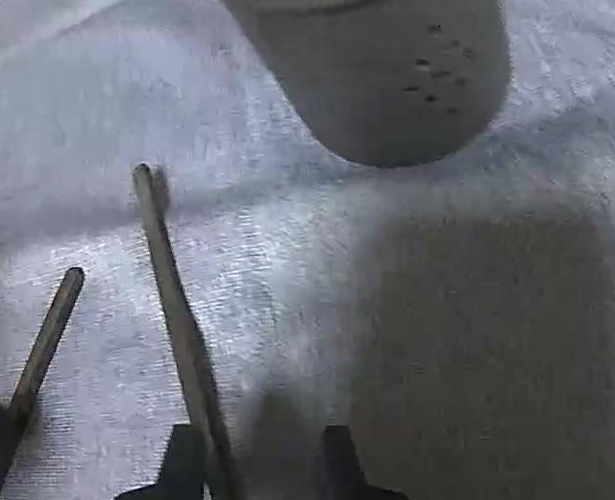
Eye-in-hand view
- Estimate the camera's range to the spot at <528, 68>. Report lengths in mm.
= 179
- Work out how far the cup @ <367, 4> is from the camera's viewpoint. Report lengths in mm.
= 122
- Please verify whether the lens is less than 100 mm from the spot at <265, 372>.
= no
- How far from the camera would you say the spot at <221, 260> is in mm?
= 188
